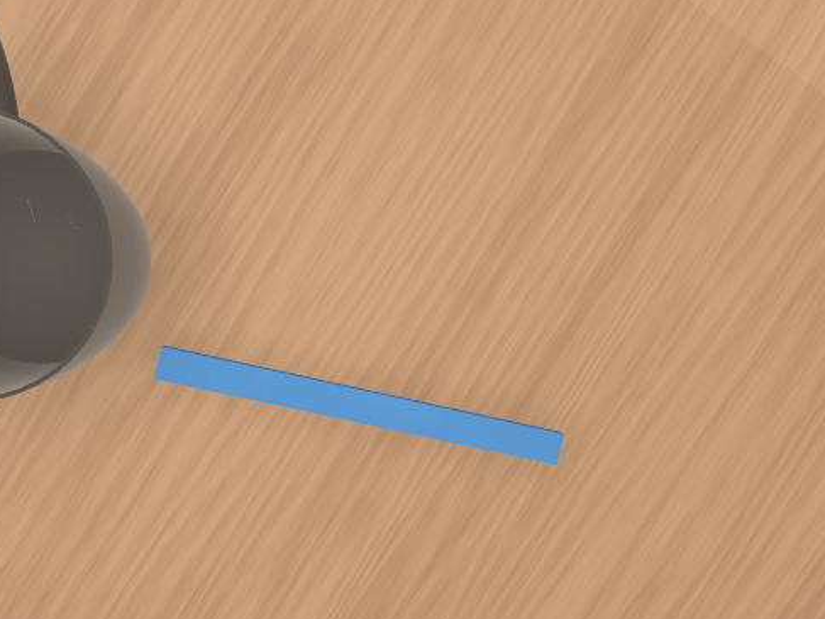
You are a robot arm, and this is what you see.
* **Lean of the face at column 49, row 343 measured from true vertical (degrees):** 90
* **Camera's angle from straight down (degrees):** 4
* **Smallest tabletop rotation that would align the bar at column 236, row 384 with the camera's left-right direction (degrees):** 13
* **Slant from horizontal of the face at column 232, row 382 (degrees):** 0
